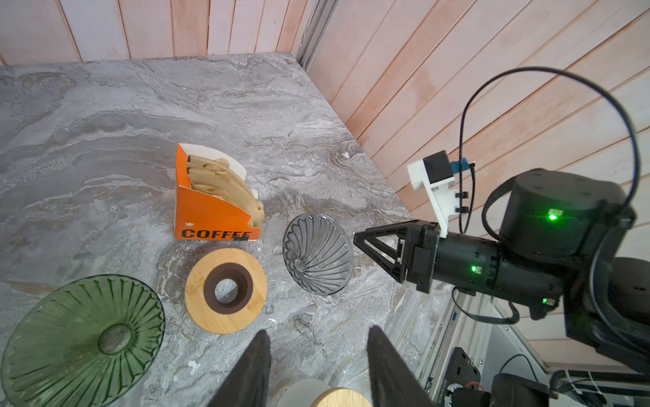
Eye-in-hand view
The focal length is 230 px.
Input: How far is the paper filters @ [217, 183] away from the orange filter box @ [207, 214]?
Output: 0.037 metres.
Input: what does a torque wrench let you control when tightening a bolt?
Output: how much torque is applied
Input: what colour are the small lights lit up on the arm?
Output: bright green
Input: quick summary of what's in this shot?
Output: A black robot arm with a gripper reaches over a marbled tabletop holding ribbed cone drippers, a round wooden ring and a box of paper filters, with the camera's own gripper fingers at the bottom edge.
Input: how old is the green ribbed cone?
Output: Can't tell its age from a photo.
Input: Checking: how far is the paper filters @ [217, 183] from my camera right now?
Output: 0.278 metres.
